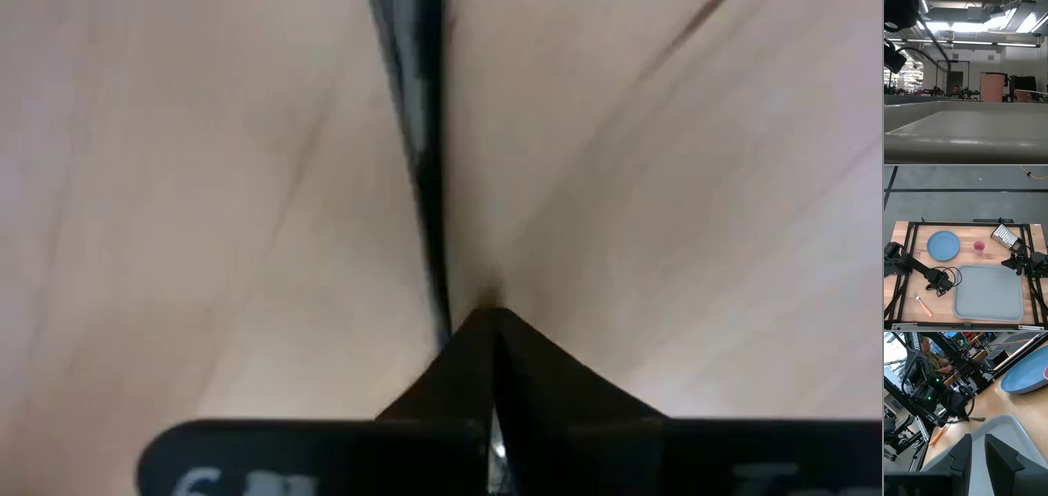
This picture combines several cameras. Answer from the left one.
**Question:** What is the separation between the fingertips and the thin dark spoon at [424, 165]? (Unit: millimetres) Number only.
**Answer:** 43

